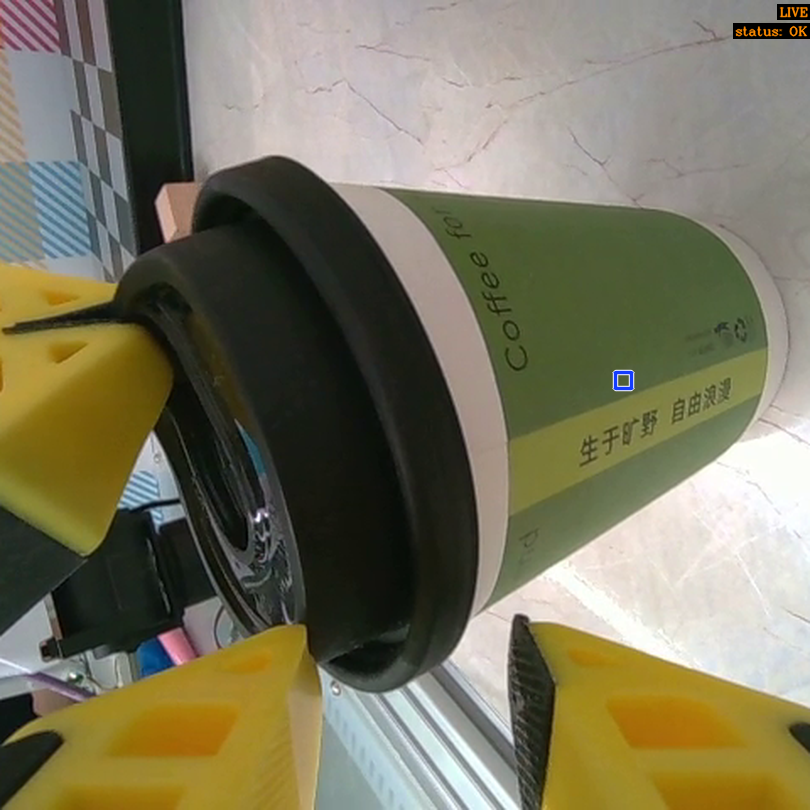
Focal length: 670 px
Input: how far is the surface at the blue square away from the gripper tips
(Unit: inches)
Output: about 2.1 inches
